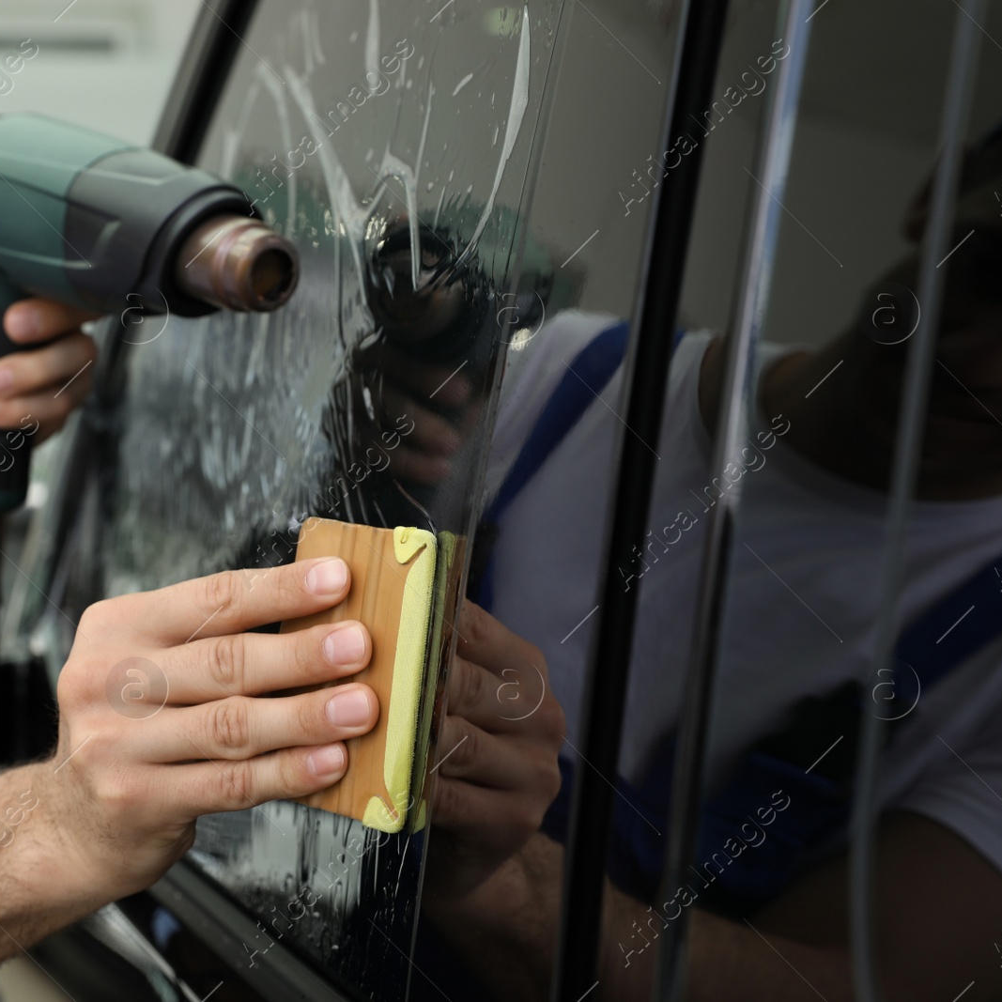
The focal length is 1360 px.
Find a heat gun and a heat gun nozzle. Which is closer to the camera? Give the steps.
Heat gun: at (71, 250), depth ≈ 66.6 cm
Heat gun nozzle: at (238, 265), depth ≈ 59.4 cm
Compare the depths: 59.4 < 66.6
Closer to the camera: heat gun nozzle
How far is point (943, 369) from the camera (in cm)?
40.7
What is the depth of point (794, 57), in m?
0.430
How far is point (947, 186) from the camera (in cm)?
40.8
